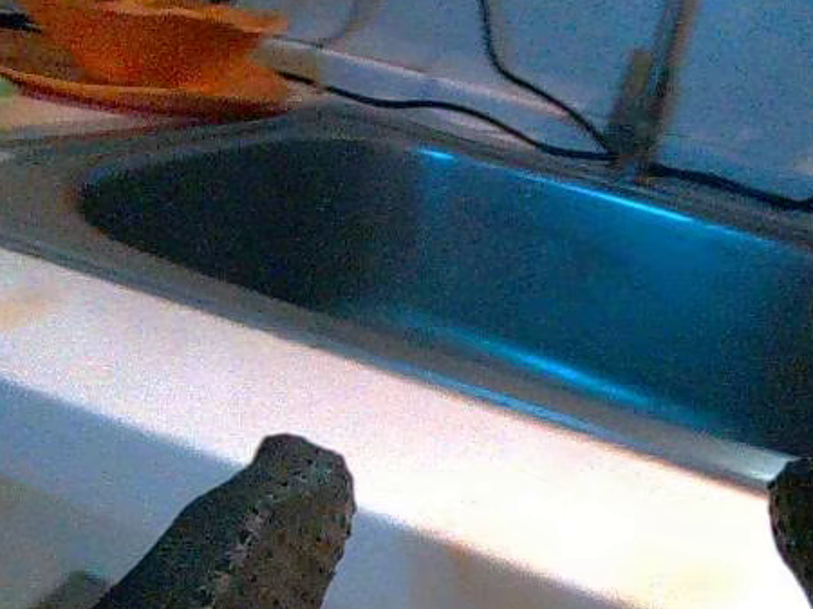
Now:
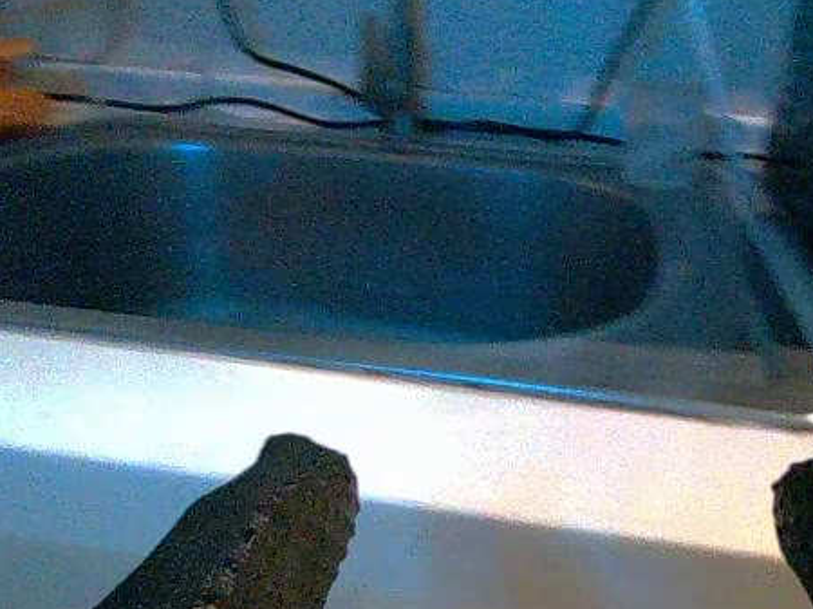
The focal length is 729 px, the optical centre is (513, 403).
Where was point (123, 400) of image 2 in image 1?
[527, 488]
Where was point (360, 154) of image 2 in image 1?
[591, 188]
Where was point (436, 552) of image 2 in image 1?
out of view
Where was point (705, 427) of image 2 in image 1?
out of view
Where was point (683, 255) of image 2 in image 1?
out of view
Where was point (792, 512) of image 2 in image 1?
on the gripper
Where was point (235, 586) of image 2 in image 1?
on the gripper
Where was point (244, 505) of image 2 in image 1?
on the gripper
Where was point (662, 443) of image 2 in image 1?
out of view
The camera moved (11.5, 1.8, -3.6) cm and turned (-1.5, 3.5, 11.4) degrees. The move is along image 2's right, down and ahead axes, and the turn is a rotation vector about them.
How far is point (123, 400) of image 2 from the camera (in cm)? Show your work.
Match in image 1: (527, 488)
Lens distortion: small
With the camera's turn undone = (527, 488) rotated by (1.5, -3.5, -11.4) degrees = (497, 469)
Parallax in x = 497 − 123 = 374 px
Pixels from centre = 497 − 513 = -16 px
Depth = (focal length × move right − pixels from centre × move ahead) ÷ parallax = (729 × 11.5 − (-16) × (-3.6)) ÷ 374 = (8383.5 − 57.6) ÷ 374 = 8325.9 ÷ 374 = 22.3 cm
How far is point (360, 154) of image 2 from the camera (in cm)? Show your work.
Match in image 1: (591, 188)
Lens distortion: small
With the camera's turn undone = (591, 188) rotated by (1.5, -3.5, -11.4) degrees = (501, 161)
Parallax in x = 501 − 360 = 141 px
Pixels from centre = 501 − 513 = -12 px
Depth = (focal length × move right − pixels from centre × move ahead) ÷ parallax = (729 × 11.5 − (-12) × (-3.6)) ÷ 141 = (8383.5 − 43.2) ÷ 141 = 8340.3 ÷ 141 = 59.2 cm
